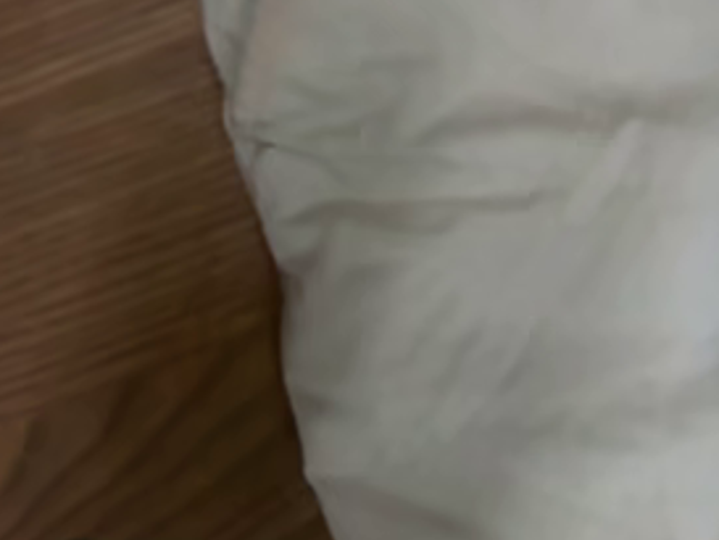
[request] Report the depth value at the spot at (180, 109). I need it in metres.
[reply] Around 0.281 m
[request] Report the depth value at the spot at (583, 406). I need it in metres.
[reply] Around 0.278 m
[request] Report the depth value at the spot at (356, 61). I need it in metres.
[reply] Around 0.274 m
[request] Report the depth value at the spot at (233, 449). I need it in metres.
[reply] Around 0.289 m
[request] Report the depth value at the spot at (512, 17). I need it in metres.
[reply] Around 0.269 m
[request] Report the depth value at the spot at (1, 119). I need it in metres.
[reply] Around 0.286 m
